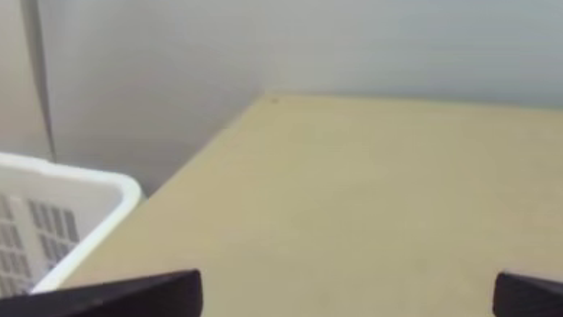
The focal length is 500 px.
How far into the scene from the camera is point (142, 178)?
72.5cm

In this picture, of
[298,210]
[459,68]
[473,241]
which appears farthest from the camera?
[459,68]

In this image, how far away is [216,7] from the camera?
58.4cm

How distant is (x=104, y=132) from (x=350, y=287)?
1.761 ft

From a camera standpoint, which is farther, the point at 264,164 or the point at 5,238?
the point at 5,238

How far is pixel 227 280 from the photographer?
30.7 centimetres

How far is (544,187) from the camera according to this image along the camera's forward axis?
1.210 ft

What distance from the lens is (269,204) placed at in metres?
0.390

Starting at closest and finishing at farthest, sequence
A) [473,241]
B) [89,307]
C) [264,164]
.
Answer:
[89,307] < [473,241] < [264,164]

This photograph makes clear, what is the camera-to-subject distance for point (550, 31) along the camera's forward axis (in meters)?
0.473

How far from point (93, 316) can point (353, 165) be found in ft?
1.245

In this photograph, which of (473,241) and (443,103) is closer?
(473,241)

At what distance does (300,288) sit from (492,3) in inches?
14.86

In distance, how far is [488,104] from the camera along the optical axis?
530 millimetres

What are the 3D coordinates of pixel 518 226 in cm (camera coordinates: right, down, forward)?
(16.8, 4.9, 32.5)

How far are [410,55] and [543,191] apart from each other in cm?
23.3

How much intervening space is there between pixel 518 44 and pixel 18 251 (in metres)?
0.619

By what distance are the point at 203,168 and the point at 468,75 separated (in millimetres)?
303

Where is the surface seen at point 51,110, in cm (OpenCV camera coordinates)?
(-37.2, -7.5, 74.1)

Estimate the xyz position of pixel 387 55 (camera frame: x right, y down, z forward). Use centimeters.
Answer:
(11.7, -11.6, 54.3)

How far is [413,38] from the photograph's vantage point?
526 millimetres

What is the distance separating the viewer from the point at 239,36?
1.931 ft

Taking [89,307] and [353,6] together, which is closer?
[89,307]
